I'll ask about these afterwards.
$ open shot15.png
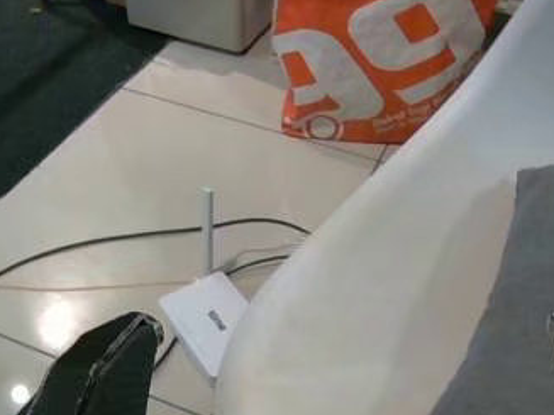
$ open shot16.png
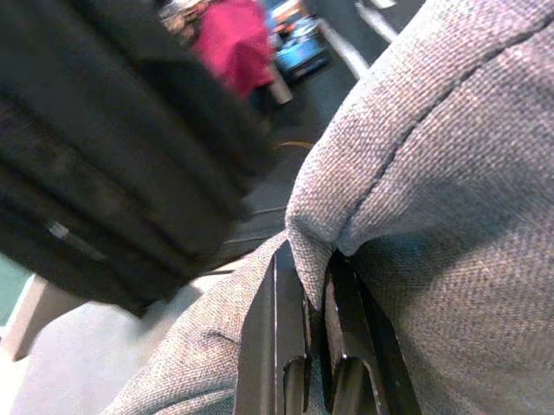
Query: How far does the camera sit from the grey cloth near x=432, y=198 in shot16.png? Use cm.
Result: 6 centimetres
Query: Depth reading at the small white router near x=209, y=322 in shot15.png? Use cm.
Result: 86 centimetres
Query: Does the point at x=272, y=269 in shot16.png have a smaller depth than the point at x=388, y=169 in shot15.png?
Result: Yes
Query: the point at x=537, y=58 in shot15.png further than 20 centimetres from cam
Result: Yes
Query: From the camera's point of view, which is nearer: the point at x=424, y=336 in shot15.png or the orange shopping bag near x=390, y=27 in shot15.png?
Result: The point at x=424, y=336 in shot15.png
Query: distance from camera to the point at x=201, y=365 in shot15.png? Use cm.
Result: 83 centimetres
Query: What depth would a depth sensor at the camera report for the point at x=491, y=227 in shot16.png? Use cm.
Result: 7 centimetres
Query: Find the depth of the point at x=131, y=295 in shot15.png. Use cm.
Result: 90 centimetres
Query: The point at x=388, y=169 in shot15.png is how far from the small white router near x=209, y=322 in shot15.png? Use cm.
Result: 44 centimetres
